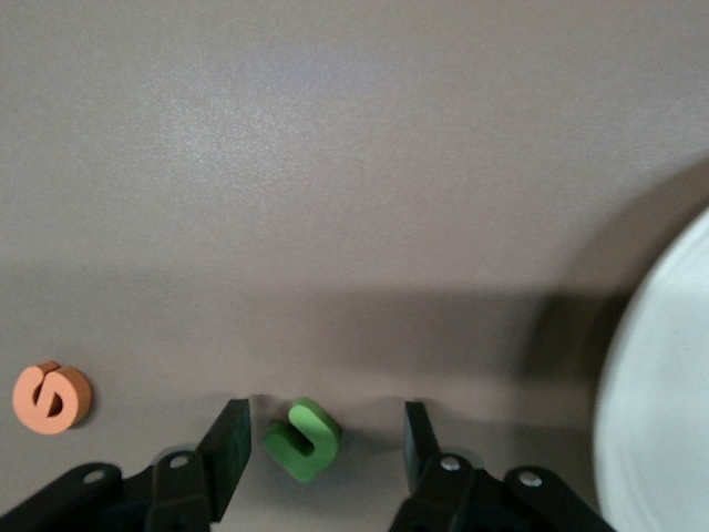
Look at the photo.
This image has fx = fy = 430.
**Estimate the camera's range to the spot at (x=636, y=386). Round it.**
Depth: 15 cm.

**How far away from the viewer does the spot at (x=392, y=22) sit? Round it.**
It's roughly 15 cm from the lens.

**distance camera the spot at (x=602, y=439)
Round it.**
13 cm, roughly.

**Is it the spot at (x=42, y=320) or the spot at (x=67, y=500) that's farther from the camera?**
The spot at (x=42, y=320) is further.

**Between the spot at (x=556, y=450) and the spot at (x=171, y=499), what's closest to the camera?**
The spot at (x=171, y=499) is nearer the lens.

